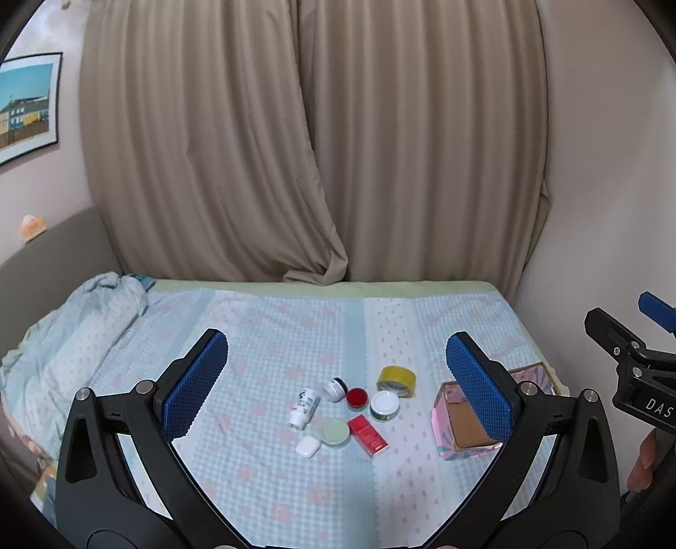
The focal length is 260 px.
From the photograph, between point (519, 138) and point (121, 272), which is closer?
point (519, 138)

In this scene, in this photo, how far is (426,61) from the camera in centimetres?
65.1

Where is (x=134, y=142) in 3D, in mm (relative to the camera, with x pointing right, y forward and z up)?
(-862, 765, 498)

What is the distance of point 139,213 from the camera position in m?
0.914

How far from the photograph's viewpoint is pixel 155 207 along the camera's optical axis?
93.9 cm

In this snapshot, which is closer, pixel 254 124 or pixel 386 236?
pixel 254 124

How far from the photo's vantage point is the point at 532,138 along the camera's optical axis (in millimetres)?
714

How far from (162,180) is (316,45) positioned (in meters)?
0.809

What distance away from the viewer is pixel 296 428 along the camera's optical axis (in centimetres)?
50.3

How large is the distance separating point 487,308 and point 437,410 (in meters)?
0.489

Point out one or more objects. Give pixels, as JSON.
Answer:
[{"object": "crumpled blanket", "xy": [64, 330]}]

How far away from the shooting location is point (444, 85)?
2.329 feet

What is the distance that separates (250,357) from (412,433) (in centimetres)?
48.5

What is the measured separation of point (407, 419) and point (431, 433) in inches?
2.66

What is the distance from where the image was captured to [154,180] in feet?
2.879

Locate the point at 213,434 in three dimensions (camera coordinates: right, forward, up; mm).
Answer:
(-296, 460, -409)

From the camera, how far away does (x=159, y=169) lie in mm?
858

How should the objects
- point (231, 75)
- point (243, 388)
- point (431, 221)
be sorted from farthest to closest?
point (431, 221) > point (231, 75) > point (243, 388)
